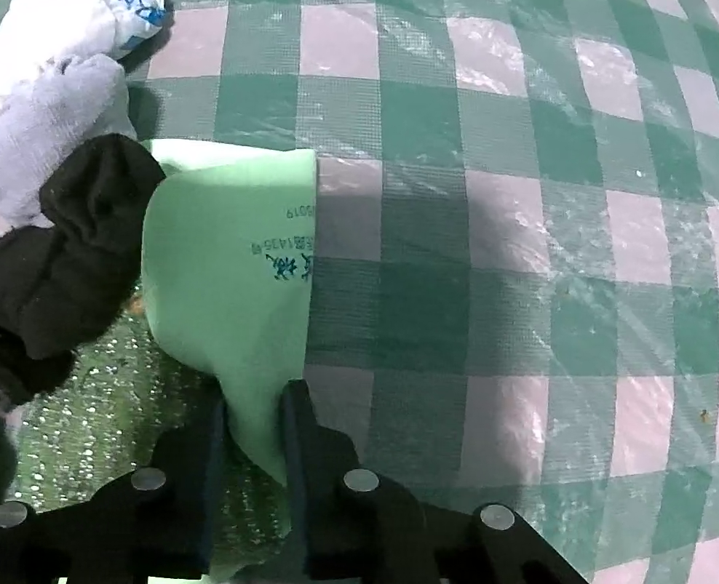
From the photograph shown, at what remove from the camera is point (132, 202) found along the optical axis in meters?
0.104

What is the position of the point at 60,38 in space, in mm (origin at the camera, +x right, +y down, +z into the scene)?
(-96, -89, 109)

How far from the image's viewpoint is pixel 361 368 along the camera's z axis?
135 mm

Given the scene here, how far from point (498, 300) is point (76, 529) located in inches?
5.12

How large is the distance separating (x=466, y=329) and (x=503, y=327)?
0.013 m

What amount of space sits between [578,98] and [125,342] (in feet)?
0.608

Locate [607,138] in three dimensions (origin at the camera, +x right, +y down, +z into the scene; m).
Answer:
(0.104, -0.059, 0.154)

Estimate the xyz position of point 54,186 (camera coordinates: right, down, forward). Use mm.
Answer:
(-77, -28, 94)

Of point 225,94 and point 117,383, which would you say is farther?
point 225,94

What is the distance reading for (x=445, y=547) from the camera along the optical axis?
69mm

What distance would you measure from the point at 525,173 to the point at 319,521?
5.16 inches

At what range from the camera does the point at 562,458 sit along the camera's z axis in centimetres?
13.2

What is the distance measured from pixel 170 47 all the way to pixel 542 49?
152mm

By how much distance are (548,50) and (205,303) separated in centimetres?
16.6

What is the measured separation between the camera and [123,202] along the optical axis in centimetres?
10.2

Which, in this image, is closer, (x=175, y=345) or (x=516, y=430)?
(x=175, y=345)

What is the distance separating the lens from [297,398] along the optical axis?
0.109m

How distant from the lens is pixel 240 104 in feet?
0.478

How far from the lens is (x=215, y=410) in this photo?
10.1 centimetres

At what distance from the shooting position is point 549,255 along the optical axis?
0.146m

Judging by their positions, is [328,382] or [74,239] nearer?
[74,239]
